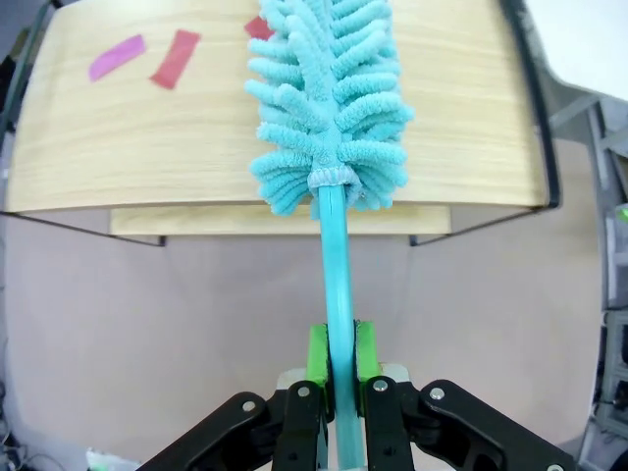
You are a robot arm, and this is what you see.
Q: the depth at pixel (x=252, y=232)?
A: Approximately 38.0 centimetres
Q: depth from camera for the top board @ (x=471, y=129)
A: Approximately 20.7 centimetres
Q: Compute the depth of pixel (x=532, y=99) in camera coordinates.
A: Approximately 19.8 centimetres
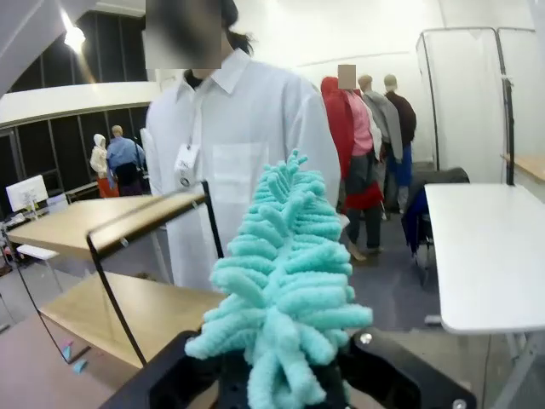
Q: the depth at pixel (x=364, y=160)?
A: Approximately 227.9 centimetres
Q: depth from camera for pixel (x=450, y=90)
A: Approximately 300.6 centimetres
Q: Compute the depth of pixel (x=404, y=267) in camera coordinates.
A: Approximately 230.0 centimetres
